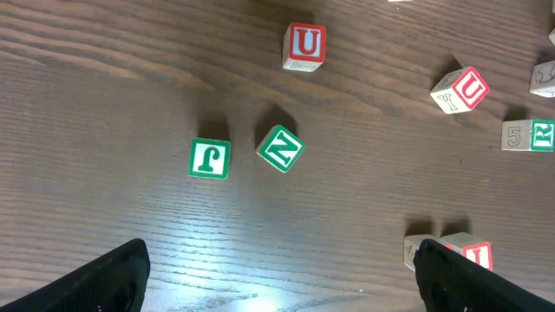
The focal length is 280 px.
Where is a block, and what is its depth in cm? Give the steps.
Position in the image: (457, 94)
Endpoints: (445, 75), (475, 106)
Span in pixels = sqrt((475 - 445)**2 + (106 - 75)**2) = 43 px
Physical span ~ 4.1 cm
Depth = focal length * physical span / span in pixels = 280 * 4.1 / 43 = 26.7 cm
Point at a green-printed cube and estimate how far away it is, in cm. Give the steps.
Position in the image: (280, 148)
Endpoints: (265, 136), (296, 159)
Span in pixels = sqrt((296 - 265)**2 + (159 - 136)**2) = 39 px
Physical span ~ 3.1 cm
Depth = focal length * physical span / span in pixels = 280 * 3.1 / 39 = 22.3 cm
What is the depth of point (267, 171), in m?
0.259
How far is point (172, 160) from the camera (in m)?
0.245
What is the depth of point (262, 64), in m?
0.254
